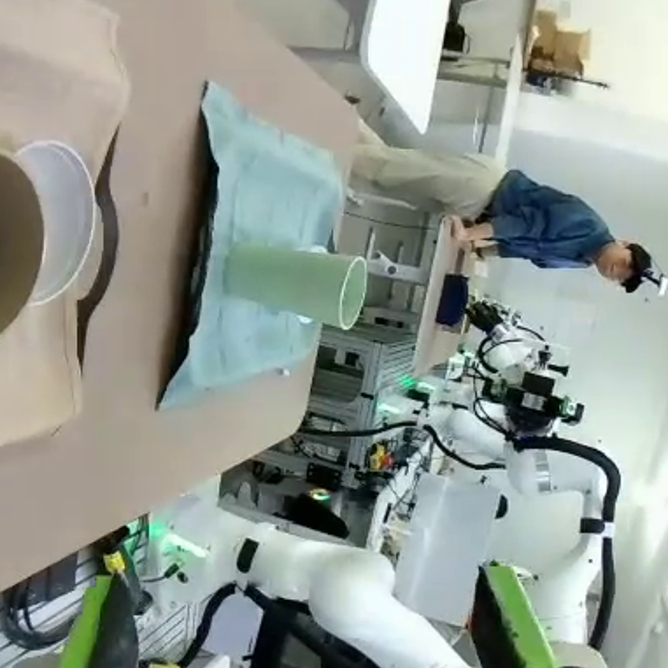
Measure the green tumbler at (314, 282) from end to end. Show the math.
Physical span ≈ 17.0 cm
Edges: (227, 261), (363, 295)
Apparent span = sqrt((363 - 227)^2 + (295 - 261)^2) = 140 px
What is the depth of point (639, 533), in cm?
495.1
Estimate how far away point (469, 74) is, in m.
3.72
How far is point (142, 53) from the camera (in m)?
0.50
